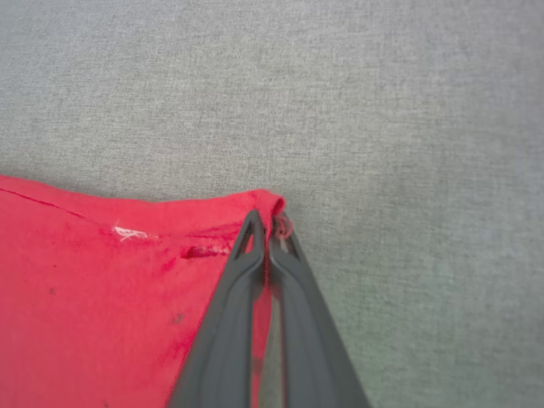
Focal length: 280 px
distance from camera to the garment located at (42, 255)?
The camera's distance to the garment located at (42, 255) comes out to 0.143 metres.
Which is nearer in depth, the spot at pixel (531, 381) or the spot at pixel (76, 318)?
Of the spot at pixel (531, 381) and the spot at pixel (76, 318), the camera is closer to the spot at pixel (531, 381).
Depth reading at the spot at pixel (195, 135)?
From the viewpoint of this photo, the spot at pixel (195, 135) is 0.149 metres away.
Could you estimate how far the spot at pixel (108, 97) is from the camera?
Measured from the camera, the spot at pixel (108, 97) is 0.165 metres away.
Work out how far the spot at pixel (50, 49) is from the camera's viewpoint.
The spot at pixel (50, 49) appears at a camera distance of 0.187 metres.
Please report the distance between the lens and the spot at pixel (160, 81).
From the look of it, the spot at pixel (160, 81) is 0.161 metres from the camera.
